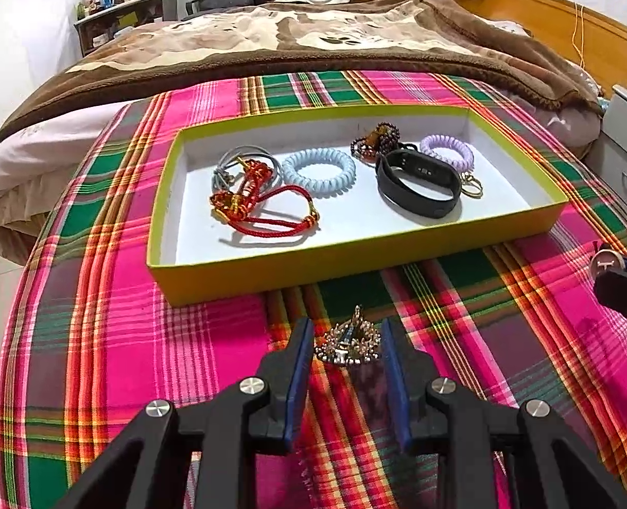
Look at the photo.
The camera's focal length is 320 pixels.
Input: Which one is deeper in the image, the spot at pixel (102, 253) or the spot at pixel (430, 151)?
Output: spot at pixel (430, 151)
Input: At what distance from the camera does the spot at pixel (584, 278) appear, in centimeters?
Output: 17.1
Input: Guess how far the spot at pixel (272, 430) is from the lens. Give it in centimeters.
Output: 7.0
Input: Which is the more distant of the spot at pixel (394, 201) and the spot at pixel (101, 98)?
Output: spot at pixel (101, 98)
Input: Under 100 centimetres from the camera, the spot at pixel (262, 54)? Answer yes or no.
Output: yes
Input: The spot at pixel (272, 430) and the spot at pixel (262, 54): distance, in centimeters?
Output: 59.3
